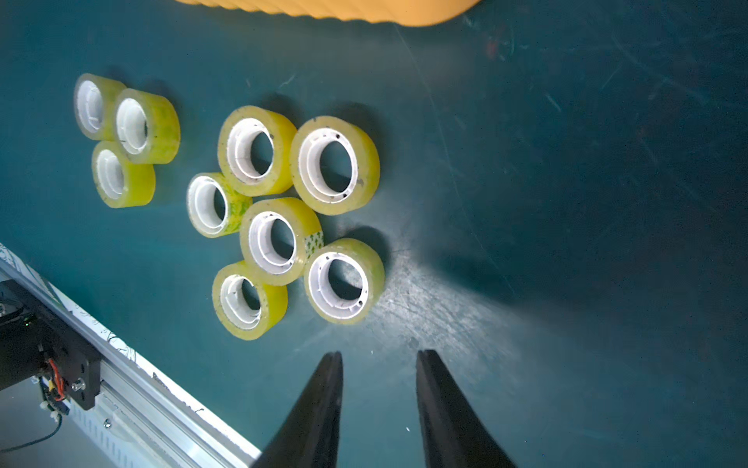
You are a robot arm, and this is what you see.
To grasp the end tape roll @ 126,181, the gripper must open about 4.8 centimeters.
From where the picture was taken, the end tape roll @ 126,181 is about 19.8 centimeters away.
